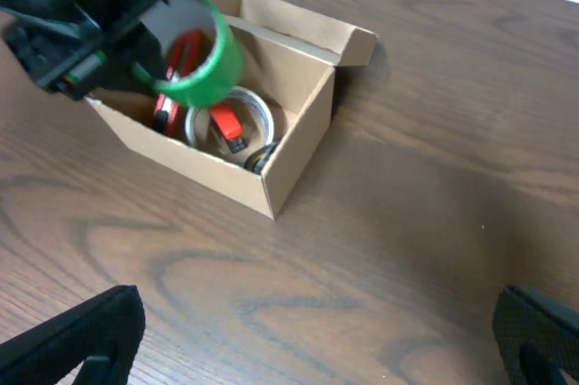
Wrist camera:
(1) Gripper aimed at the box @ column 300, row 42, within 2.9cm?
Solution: no
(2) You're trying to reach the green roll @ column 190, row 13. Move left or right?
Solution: left
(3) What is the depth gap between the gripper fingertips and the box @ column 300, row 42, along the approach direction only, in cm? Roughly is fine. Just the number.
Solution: 32
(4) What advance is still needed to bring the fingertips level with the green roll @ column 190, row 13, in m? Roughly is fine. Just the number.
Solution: 0.27
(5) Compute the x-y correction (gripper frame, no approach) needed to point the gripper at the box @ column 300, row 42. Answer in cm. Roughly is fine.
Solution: left: 2, then up: 4
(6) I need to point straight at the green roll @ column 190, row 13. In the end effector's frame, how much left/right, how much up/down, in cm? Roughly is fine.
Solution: left: 11, then up: 7
